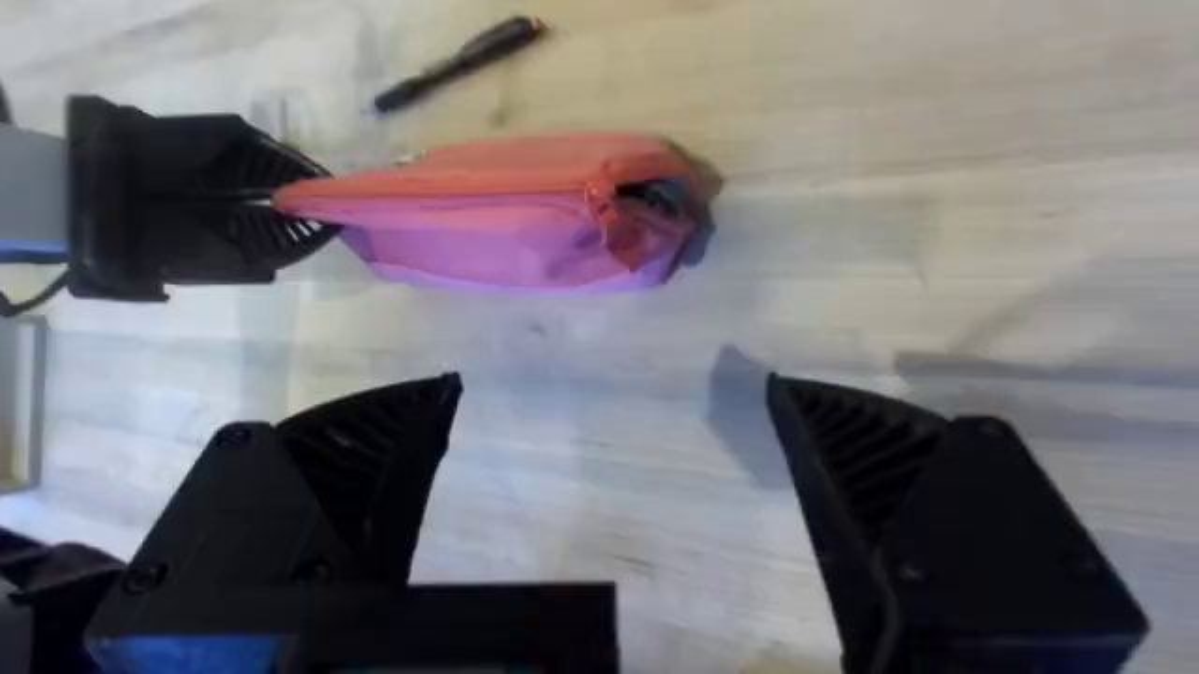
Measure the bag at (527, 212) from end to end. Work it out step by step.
Actual span ~ 22.0 cm
Edges: (285, 212), (699, 212)
Span in the image = 699 - 285 = 414 px
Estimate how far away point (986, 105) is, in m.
0.28
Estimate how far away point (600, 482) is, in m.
0.38
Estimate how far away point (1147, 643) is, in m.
0.26
